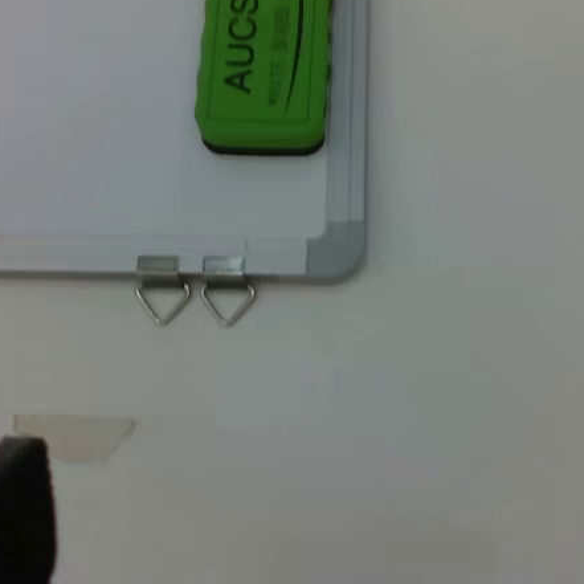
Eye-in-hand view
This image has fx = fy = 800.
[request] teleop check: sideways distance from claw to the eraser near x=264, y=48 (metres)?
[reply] 0.012 metres left.
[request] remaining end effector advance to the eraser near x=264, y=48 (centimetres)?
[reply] 28.4 centimetres.
